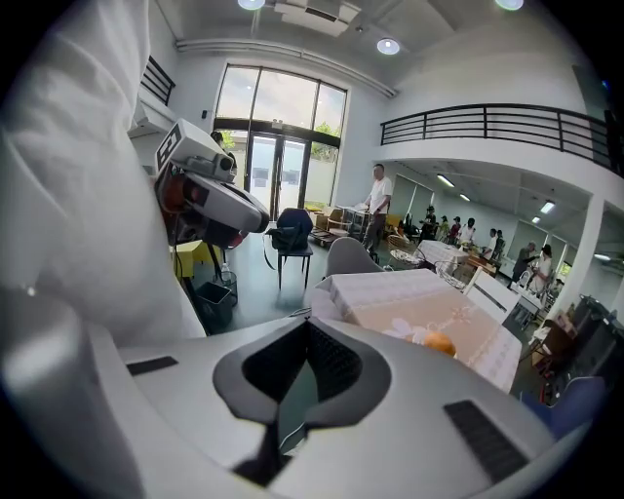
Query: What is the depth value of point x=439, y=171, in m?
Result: ~3.452 m.
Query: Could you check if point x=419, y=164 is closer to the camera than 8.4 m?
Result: Yes.
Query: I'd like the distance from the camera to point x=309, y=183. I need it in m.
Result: ~4.166 m.
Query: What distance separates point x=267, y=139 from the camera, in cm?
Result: ~331.4 cm.
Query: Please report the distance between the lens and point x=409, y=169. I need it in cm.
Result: ~458.8 cm.
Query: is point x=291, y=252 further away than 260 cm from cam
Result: No.
